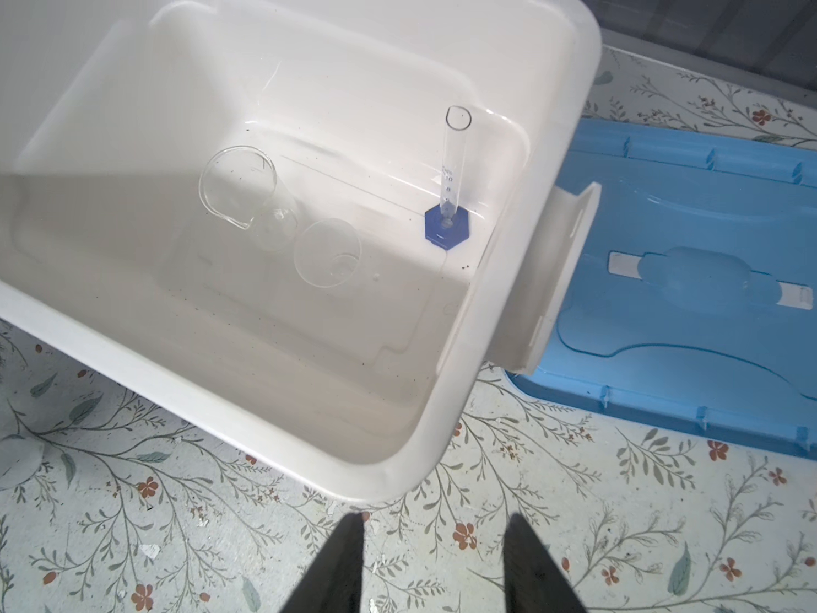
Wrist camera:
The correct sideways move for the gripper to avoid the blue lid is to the left.
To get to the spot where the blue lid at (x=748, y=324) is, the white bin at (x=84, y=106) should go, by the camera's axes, 49.9 centimetres right, 14.1 centimetres down and 5.0 centimetres forward.
